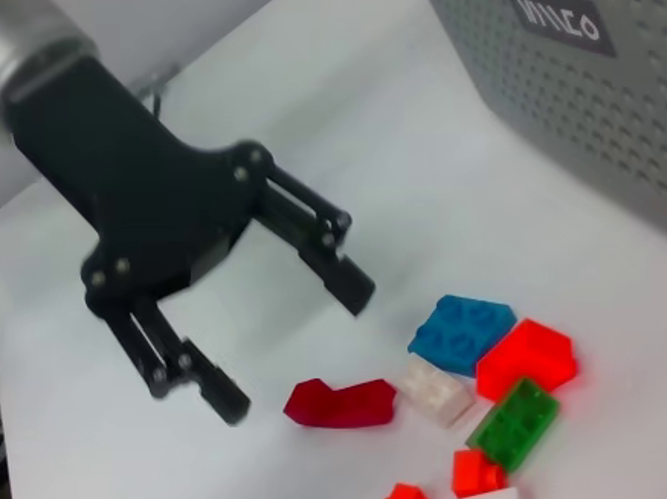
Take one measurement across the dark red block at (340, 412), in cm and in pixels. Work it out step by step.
Physical size ≈ 1.8 cm
Edge pixels: (340, 388), (340, 428)
Size in the image = 428 - 388 = 40 px
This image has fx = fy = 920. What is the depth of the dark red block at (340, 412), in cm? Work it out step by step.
Distance = focal length × physical size / size in the image = 920 × 1.8 / 40 = 41.4 cm
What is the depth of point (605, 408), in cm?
32.3
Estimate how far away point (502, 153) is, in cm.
45.5
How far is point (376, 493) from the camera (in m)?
0.35
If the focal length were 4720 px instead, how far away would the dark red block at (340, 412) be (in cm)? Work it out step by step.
Distance = focal length × physical size / size in the image = 4720 × 1.8 / 40 = 212.4 cm
